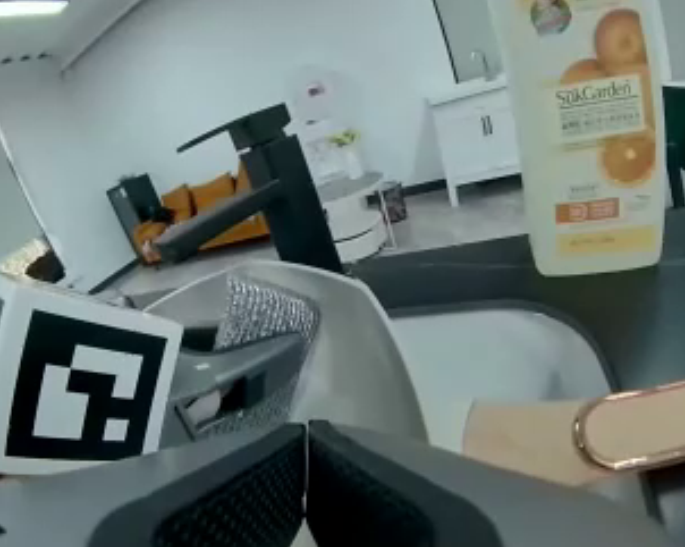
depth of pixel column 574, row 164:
0.19m
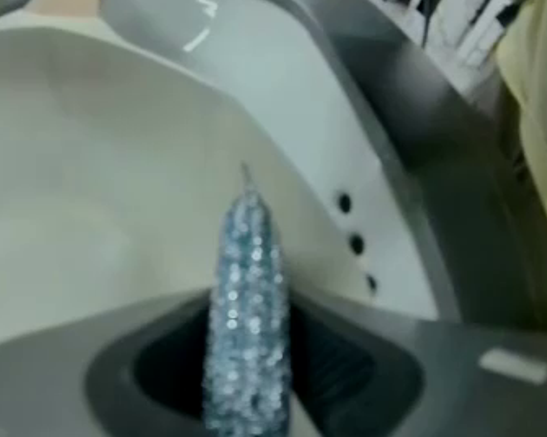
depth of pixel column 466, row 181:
0.10m
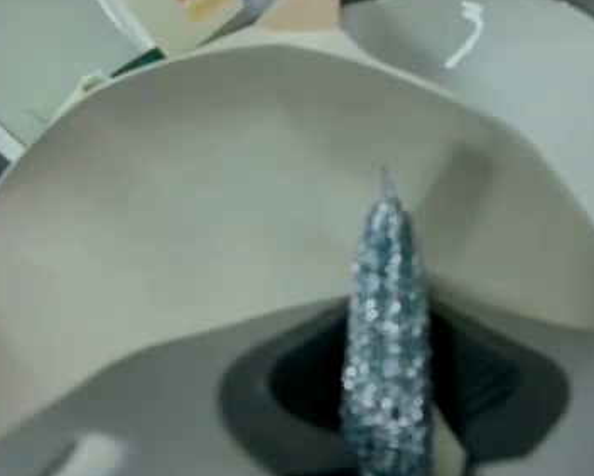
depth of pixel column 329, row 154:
0.13m
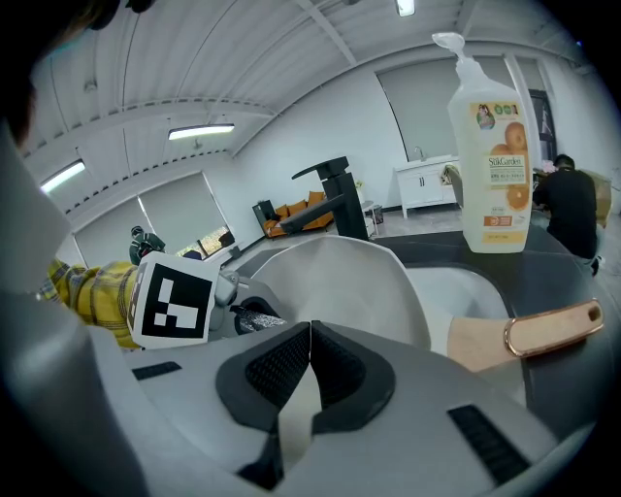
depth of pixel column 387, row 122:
1.81m
